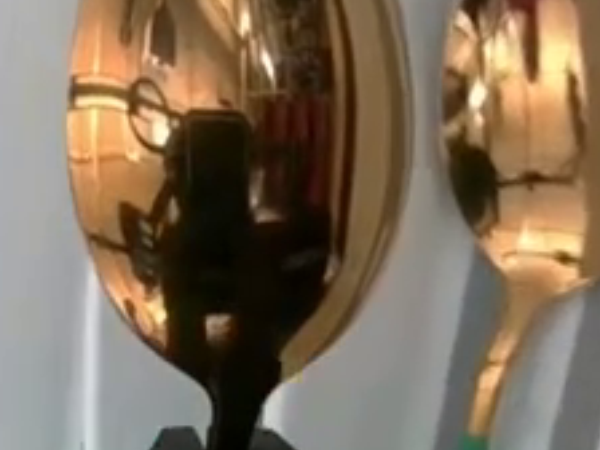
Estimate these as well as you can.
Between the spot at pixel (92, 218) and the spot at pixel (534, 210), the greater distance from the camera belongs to the spot at pixel (534, 210).
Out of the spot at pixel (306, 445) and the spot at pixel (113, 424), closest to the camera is the spot at pixel (306, 445).
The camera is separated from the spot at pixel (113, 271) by 9.5 centimeters.
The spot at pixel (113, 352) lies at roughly 20.5 centimeters from the camera.
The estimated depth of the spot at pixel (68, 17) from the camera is 24.2 centimeters.
